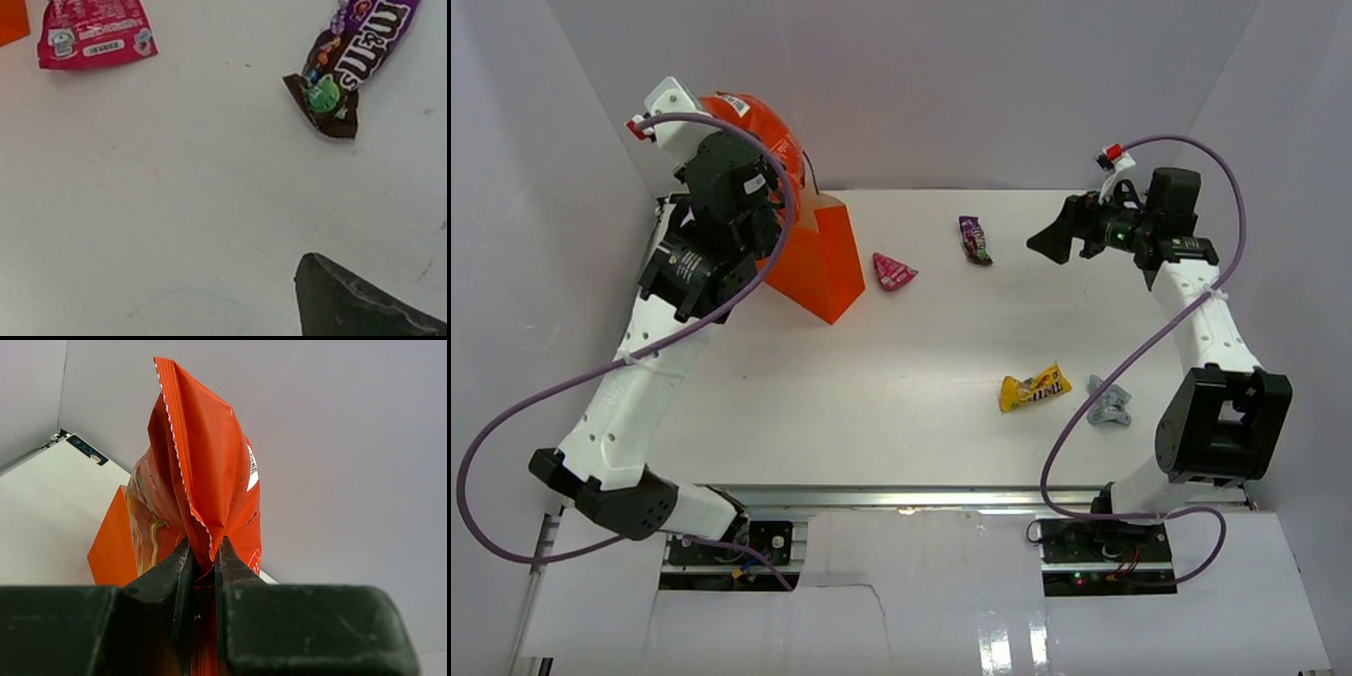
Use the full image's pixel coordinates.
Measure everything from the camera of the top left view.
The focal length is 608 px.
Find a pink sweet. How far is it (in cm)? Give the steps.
Pixel: (96, 13)
Endpoints: (42, 31), (141, 1)
Span in pixels = √((141 - 42)² + (31 - 1)²) = 103 px
True span ≈ 8.2 cm
Depth = focal length · true span / span in pixels = 608 · 8.2 / 103 = 48.4 cm
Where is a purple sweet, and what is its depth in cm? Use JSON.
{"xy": [361, 36], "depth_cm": 38.8}
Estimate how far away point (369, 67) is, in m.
0.38
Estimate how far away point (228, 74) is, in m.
0.43
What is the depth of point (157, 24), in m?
0.47
